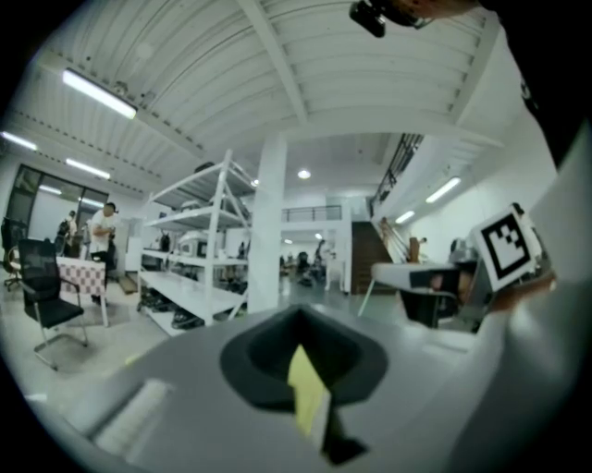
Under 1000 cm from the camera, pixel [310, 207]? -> Yep
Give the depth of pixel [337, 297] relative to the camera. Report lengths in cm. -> 259 cm
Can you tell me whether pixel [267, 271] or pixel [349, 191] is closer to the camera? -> Pixel [267, 271]
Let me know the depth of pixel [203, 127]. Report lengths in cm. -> 149 cm
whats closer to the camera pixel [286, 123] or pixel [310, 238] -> Pixel [286, 123]
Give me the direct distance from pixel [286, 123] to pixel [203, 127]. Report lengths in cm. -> 122 cm
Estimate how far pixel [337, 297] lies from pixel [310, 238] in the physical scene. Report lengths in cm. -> 472 cm
